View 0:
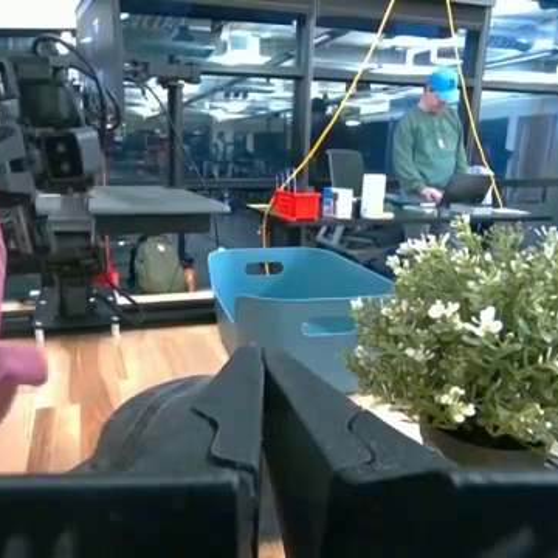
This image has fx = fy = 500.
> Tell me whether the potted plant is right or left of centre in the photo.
Right
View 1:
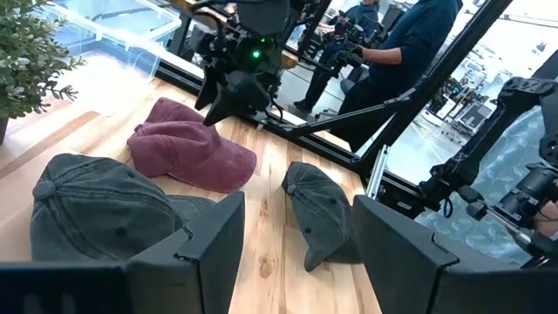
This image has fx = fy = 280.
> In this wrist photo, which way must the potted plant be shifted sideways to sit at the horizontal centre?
Right
